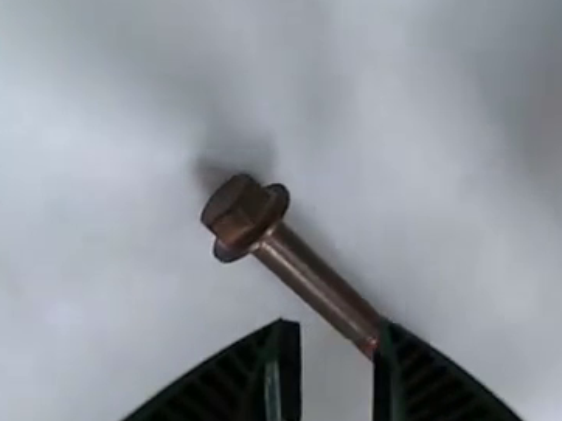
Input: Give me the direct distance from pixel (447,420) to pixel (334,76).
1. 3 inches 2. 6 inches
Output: 1
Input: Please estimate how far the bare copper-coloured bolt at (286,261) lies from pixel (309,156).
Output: 1 inch.
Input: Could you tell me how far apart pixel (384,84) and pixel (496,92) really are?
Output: 1 inch.
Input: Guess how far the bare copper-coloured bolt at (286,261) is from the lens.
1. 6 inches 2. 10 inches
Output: 1
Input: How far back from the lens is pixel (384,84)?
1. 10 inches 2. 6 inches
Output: 2
